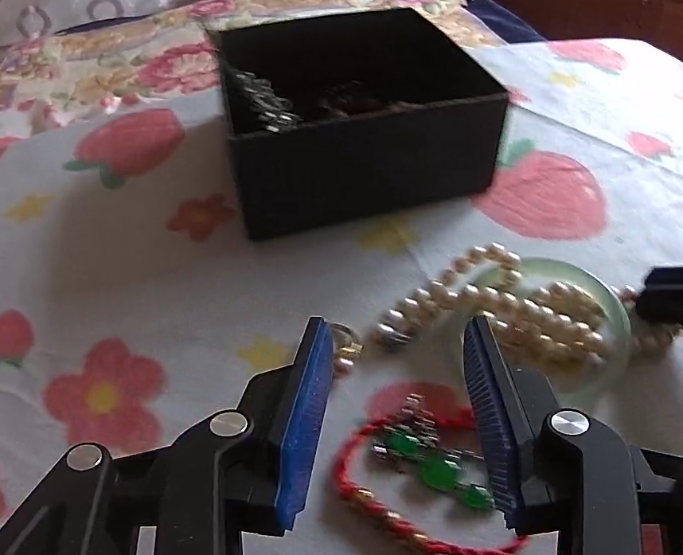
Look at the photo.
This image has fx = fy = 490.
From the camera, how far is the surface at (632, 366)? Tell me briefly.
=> From the viewpoint of this photo, the surface at (632, 366) is 17.1 centimeters away.
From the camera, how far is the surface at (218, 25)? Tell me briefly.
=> From the viewpoint of this photo, the surface at (218, 25) is 112.5 centimeters away.
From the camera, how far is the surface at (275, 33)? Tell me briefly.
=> From the viewpoint of this photo, the surface at (275, 33) is 27.0 centimeters away.
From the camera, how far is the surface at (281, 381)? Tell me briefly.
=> From the viewpoint of this photo, the surface at (281, 381) is 9.8 centimeters away.
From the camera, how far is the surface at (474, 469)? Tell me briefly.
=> From the viewpoint of this photo, the surface at (474, 469) is 15.2 centimeters away.
